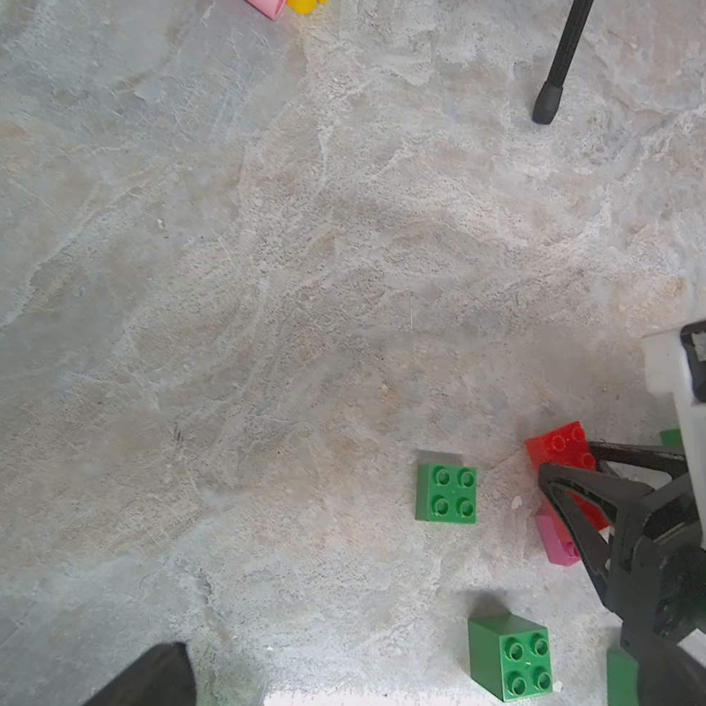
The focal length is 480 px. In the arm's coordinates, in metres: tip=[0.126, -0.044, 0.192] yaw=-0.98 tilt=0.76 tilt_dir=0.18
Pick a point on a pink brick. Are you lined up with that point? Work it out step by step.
Pink brick: at (556, 541)
Spot straight below the gripper: (295, 561)
Error right in the picture ≈ 0.157 m
Error up in the picture ≈ 0.006 m
Picture right, in the arm's axes = (cos(yaw), sin(yaw)) = (cos(-0.98), sin(-0.98)) = (0.557, -0.830)
Picture up, in the arm's axes = (-sin(yaw), cos(yaw)) = (0.830, 0.557)
Move = error right * picture right + error up * picture up = 0.157 * (0.557, -0.830) + 0.006 * (0.830, 0.557) = (0.092, -0.127) m
New position = tip + move = (0.126, -0.044) + (0.092, -0.127) = (0.218, -0.171) m
Distance to move = sqrt(0.092^2 + (-0.127)^2) = 0.157 m
Lined up (within 0.02 m)? 0.157 >= 0.02, so no
